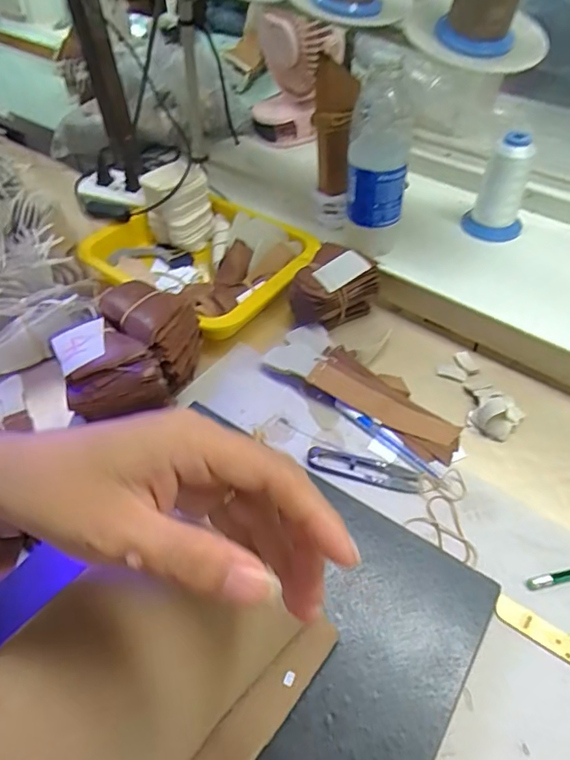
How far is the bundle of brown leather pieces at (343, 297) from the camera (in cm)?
56.1
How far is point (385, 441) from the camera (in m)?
0.461
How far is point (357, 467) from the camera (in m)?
0.442
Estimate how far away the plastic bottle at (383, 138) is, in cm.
52.1
